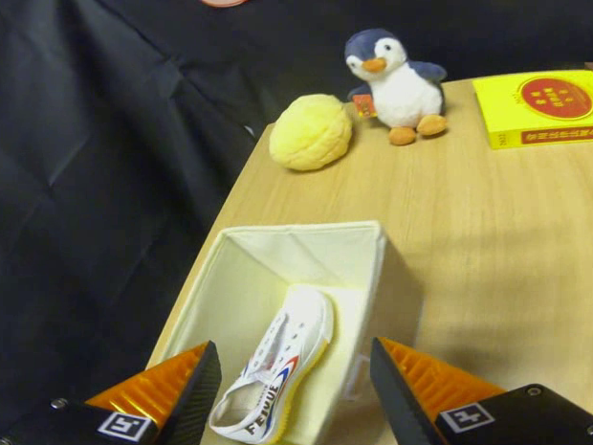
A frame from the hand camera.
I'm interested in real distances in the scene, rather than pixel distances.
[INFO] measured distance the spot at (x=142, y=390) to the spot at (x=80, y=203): 87.1cm
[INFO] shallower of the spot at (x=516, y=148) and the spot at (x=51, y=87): the spot at (x=516, y=148)
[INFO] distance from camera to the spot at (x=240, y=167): 108.7cm
